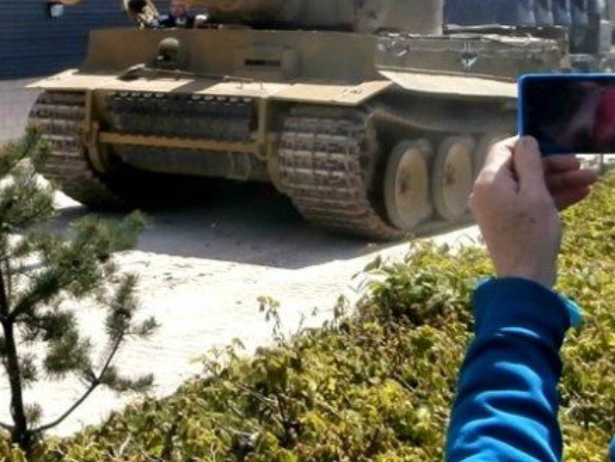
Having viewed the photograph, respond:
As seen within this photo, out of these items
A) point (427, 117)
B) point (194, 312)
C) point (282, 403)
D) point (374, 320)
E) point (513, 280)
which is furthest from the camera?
point (427, 117)

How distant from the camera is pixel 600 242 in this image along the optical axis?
22.8ft

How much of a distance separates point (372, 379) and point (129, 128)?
7488 mm

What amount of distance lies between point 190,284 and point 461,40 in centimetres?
444

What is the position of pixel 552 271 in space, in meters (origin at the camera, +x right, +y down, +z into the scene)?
(0.30, 0.05, 1.69)

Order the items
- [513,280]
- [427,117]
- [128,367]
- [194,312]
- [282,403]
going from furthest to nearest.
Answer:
[427,117], [194,312], [128,367], [282,403], [513,280]

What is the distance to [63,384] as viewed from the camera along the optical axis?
664cm

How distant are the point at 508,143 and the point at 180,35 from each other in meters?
10.3

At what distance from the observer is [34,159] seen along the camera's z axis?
14.8 feet

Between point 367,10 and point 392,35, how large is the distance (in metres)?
0.67

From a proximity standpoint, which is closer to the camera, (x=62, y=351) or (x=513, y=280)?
(x=513, y=280)

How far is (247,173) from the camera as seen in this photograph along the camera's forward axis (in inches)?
428

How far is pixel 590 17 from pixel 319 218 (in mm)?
9472

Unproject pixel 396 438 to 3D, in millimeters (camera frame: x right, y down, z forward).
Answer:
(239, 552, 3661)

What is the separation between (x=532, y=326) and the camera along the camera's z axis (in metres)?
1.63

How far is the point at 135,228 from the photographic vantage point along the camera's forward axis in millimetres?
4720

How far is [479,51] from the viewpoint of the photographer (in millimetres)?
12565

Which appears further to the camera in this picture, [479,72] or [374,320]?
[479,72]

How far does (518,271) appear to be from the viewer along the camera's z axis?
5.57 feet

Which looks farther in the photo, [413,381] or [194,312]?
[194,312]

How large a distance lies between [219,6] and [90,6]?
936cm

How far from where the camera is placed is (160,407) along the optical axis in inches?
164

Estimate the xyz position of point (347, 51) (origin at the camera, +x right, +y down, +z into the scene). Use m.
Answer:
(0.32, -1.45, 10.98)
